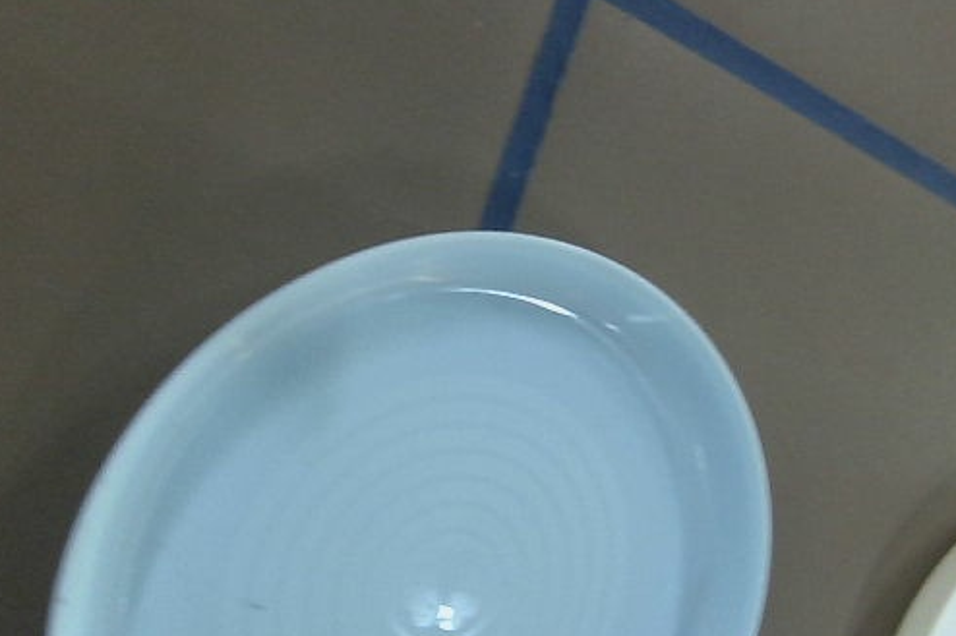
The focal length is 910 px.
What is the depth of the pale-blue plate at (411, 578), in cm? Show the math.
True size ≈ 18.6 cm
Edges: (70, 538), (769, 538)
Apparent size = 769 - 70 = 699 px
Depth = focal length · true size / apparent size = 910 · 18.6 / 699 = 24.2 cm
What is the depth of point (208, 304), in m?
0.214
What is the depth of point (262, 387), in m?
0.214
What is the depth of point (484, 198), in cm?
24.3
